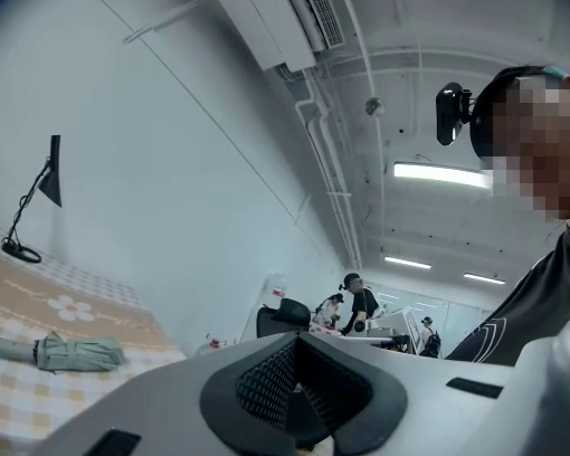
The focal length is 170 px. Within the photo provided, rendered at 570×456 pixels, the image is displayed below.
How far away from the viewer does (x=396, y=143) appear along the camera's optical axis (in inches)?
85.31

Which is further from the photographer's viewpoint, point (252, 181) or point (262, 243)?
point (262, 243)

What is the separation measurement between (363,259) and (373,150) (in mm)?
3635

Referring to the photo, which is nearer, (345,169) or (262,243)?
(262,243)

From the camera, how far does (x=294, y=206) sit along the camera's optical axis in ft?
7.884

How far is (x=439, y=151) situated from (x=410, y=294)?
3.926m

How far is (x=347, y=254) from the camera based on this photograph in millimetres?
4783

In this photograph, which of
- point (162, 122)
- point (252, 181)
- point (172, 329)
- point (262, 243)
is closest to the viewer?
point (162, 122)

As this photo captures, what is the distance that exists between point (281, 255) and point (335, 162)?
54.39 inches

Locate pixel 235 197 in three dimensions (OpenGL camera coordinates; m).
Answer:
(-0.471, 0.296, -1.583)

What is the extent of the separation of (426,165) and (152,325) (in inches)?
101.55

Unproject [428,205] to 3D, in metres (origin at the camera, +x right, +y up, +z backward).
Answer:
(2.930, 0.549, -2.808)

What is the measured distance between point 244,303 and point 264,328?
875mm

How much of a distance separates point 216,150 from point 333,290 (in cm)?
427.0

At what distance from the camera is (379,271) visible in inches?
182.63

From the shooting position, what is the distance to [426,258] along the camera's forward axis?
12.712ft

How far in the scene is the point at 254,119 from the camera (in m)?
1.628

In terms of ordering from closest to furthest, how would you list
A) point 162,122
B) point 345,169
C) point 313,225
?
1. point 162,122
2. point 345,169
3. point 313,225

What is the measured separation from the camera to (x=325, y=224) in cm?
333.4

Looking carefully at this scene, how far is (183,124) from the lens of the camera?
1092mm

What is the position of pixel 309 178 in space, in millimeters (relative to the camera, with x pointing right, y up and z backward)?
(374, 796, -2637)

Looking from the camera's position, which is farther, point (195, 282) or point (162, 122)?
point (195, 282)

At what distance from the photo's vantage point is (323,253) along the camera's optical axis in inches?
134.64
